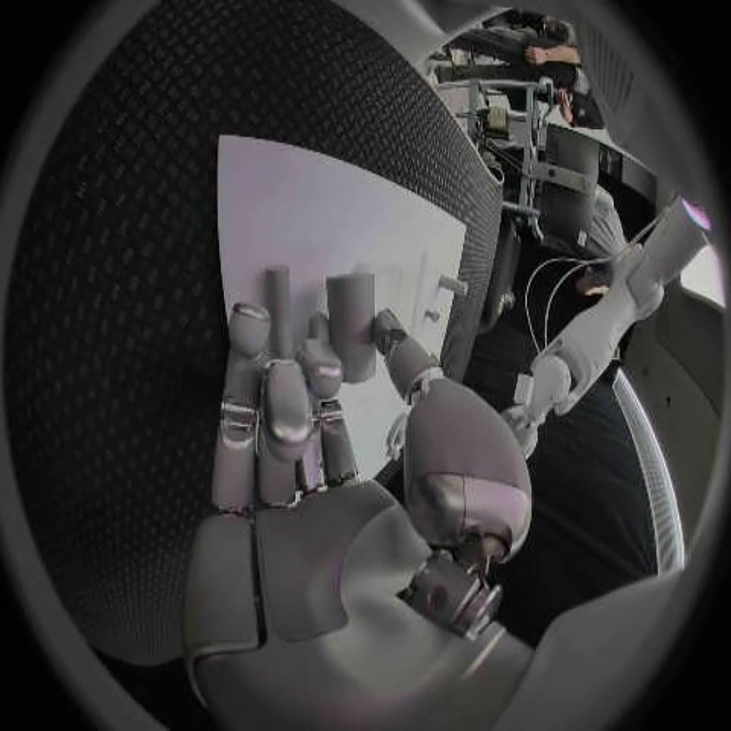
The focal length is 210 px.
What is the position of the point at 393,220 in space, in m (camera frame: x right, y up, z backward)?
(0.032, 0.113, -0.178)

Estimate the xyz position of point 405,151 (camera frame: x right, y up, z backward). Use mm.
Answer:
(46, 173, -161)

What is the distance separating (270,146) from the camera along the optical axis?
0.086 meters

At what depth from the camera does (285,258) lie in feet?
0.395

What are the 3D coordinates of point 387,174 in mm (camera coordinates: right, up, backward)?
(25, 141, -157)

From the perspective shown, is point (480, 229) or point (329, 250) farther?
point (480, 229)

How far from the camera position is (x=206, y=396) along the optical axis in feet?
0.380

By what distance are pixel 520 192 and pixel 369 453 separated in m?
1.266

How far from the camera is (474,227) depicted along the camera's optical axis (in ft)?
1.162

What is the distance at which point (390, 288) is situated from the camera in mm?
208

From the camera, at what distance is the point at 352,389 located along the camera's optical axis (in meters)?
0.223

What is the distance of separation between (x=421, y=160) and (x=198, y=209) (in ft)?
0.723

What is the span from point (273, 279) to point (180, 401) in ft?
0.296

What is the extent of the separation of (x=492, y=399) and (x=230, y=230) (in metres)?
1.576

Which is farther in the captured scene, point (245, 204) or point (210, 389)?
point (210, 389)

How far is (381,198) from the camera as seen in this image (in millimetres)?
159

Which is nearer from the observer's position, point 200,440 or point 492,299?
point 200,440

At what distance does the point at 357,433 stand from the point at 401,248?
18.8 cm

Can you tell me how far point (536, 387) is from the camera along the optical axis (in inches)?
11.85

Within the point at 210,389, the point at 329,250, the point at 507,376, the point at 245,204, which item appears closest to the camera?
the point at 245,204

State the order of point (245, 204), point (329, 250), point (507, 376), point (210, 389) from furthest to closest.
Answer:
point (507, 376) → point (329, 250) → point (210, 389) → point (245, 204)

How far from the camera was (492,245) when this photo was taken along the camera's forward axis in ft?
1.681

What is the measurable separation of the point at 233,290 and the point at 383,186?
14.1 cm
